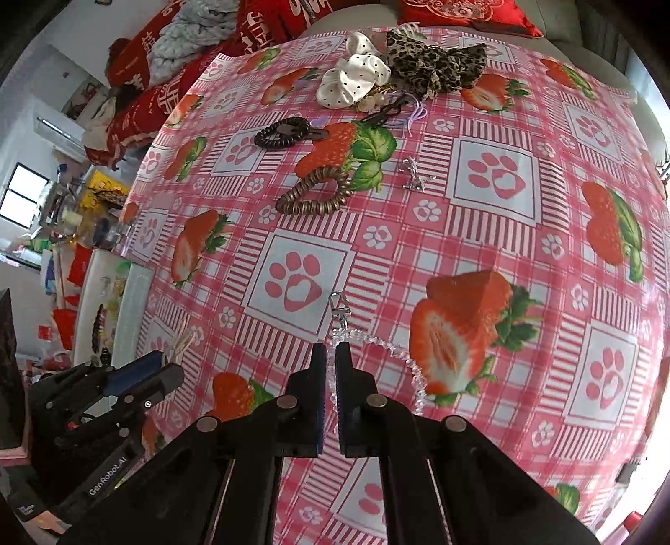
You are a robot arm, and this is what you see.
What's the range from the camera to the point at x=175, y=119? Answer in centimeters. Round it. 35
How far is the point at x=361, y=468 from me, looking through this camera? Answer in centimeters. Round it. 14
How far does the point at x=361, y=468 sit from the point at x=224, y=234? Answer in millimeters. 222
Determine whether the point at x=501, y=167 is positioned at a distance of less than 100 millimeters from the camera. No
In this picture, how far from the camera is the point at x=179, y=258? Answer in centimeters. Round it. 24
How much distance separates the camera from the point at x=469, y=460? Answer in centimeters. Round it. 4
